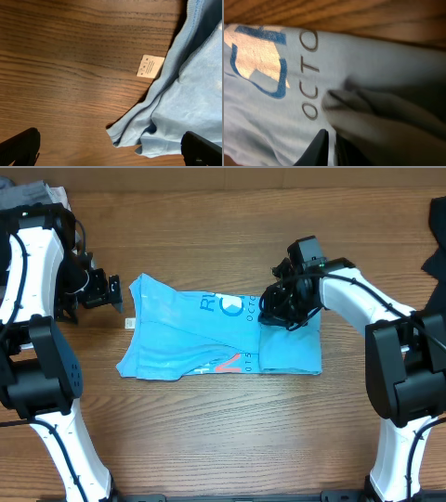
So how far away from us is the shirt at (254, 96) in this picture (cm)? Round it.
15

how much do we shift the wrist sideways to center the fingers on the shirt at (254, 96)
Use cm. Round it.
left 8

